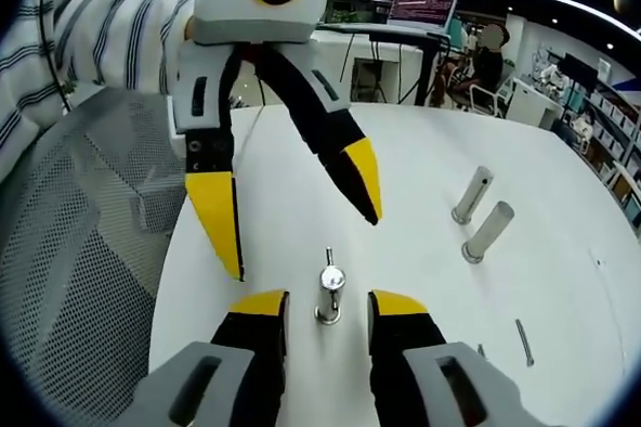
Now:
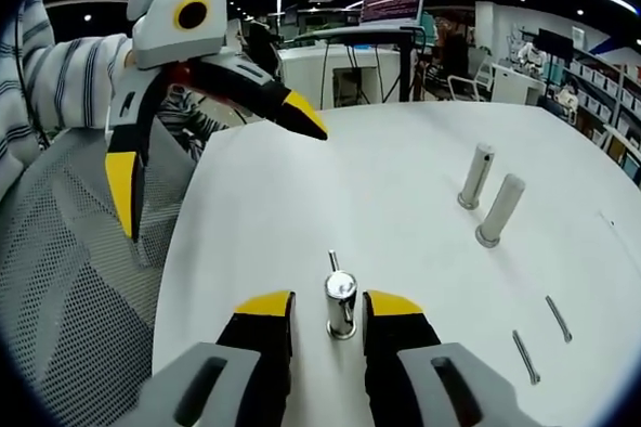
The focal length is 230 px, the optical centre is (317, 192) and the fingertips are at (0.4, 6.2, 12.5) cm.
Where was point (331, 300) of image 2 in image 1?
[323, 290]
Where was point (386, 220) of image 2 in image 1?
[383, 224]
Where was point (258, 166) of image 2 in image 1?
[274, 154]
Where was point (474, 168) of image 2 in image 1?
[472, 188]
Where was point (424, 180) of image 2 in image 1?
[425, 190]
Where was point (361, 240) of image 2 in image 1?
[358, 239]
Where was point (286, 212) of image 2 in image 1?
[294, 204]
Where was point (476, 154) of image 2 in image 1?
[476, 175]
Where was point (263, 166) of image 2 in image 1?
[279, 154]
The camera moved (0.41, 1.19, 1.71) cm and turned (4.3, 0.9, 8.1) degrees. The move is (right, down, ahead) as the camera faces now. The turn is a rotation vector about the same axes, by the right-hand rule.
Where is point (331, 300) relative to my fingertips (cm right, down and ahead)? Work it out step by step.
Match in image 1: (323, 290)
Lens distortion: small
Without the rotation = (323, 290) rotated by (-4.3, -0.9, -8.1) degrees = (335, 309)
Parallax in y = 309 - 300 = 9 px, too small to triangulate
Estimated depth: about 9.1 cm
Right of the camera: about 0.6 cm
Down from the camera: about 4.6 cm
Offset = (right, down, depth) - fingertips = (0.6, 4.6, 9.1) - (0.4, 6.2, 12.5) = (0.2, -1.6, -3.4) cm
Between the fingers? maybe
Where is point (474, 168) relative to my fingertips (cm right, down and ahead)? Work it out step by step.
Match in image 1: (472, 188)
Lens distortion: large, but it has little effect on this depth
Without the rotation = (472, 188) rotated by (-4.3, -0.9, -8.1) degrees = (466, 184)
Parallax in y = 184 - 168 = 16 px
Pixels from centre = 184 - 192 = -8 px
Depth = (focal length * move down - pixels from centre * move ahead) / parallax = (230 * 1.19 - (-8) * 1.71) / 16 = (273.7 - (-13.68)) / 16 = 287.38 / 16 = 18.0 cm
Right of the camera: about 14.8 cm
Down from the camera: about -2.2 cm
Offset = (right, down, depth) - fingertips = (14.8, -2.2, 18.0) - (0.4, 6.2, 12.5) = (14.4, -8.4, 5.5) cm
Between the fingers? no
